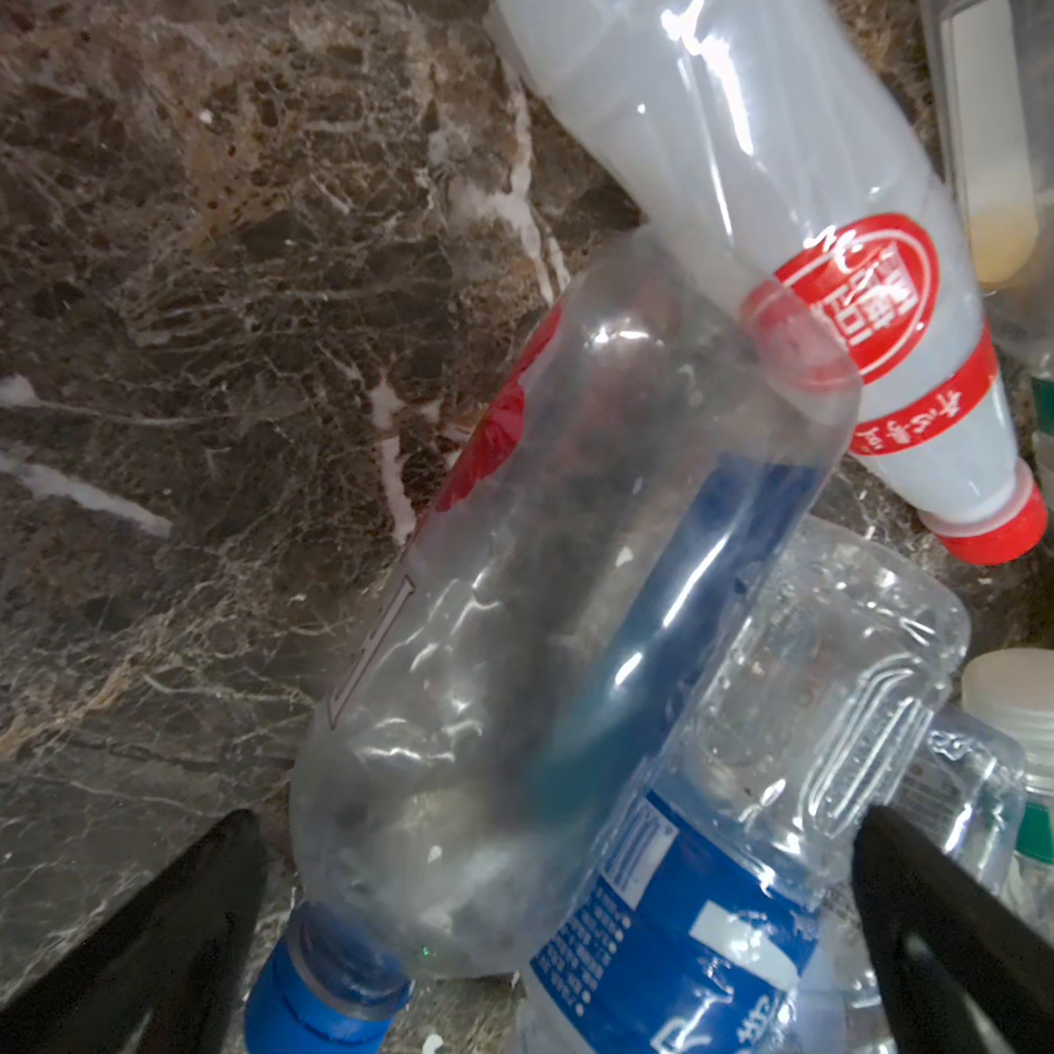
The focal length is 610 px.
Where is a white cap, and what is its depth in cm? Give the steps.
Location: (1051, 698)
Opposite edges: (1046, 650), (1046, 773)
Size in the image = 773 - 650 = 123 px
Physical size ≈ 3.9 cm
Depth = focal length · physical size / size in the image = 610 · 3.9 / 123 = 19.3 cm
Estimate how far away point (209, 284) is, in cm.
14.3
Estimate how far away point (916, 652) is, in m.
0.133
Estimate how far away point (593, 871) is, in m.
0.118
